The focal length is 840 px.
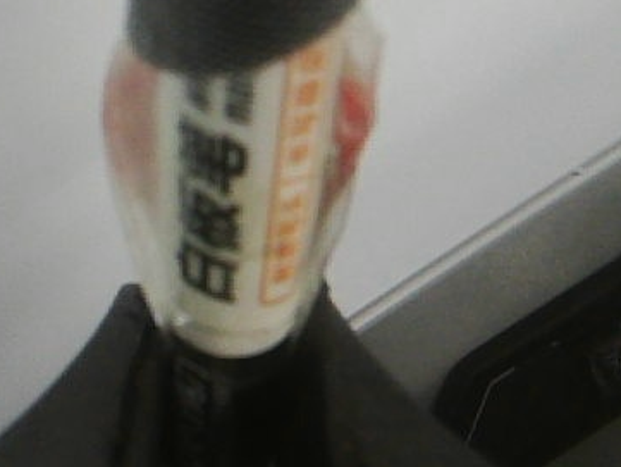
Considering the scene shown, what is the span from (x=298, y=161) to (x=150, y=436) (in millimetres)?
37

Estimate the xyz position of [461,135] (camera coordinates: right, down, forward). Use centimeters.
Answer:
(5.7, -3.7, 32.5)

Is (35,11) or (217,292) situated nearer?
(217,292)

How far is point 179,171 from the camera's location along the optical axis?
8.4cm

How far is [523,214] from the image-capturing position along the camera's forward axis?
15.55 inches

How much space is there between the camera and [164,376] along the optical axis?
0.103m

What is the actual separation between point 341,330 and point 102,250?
187 millimetres

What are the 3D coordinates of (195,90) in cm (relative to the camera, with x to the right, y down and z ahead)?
(-1.1, -1.3, 7.7)

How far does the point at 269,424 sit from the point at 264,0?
0.191 ft

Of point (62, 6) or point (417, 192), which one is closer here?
point (62, 6)

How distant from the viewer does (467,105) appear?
313mm

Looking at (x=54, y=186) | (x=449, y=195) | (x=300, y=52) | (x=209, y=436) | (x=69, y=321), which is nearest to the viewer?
(x=300, y=52)

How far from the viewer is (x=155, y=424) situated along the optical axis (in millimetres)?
99

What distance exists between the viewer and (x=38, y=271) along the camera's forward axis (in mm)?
271

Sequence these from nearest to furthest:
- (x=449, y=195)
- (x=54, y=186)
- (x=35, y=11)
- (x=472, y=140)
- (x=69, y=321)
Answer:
(x=35, y=11) → (x=54, y=186) → (x=69, y=321) → (x=472, y=140) → (x=449, y=195)

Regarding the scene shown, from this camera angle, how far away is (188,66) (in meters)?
0.075

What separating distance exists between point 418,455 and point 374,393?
1.2 cm

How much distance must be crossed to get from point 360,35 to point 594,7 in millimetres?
95

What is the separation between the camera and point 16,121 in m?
0.224

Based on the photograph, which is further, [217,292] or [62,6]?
[62,6]

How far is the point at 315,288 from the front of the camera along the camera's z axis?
0.107 meters

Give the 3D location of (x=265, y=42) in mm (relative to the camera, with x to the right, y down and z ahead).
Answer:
(-4, -17, 73)

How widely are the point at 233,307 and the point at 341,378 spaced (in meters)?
0.014
